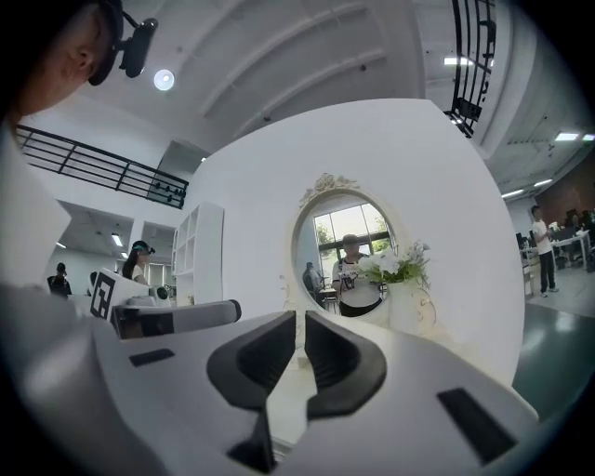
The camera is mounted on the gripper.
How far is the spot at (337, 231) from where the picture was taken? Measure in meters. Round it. 0.63 meters
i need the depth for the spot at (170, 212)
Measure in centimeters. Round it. 243 centimeters
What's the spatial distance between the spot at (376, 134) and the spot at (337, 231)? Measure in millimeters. 574 millimeters
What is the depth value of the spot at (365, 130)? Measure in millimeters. 612 millimeters
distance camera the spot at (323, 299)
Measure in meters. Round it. 0.61 meters
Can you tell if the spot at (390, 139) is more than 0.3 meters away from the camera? yep
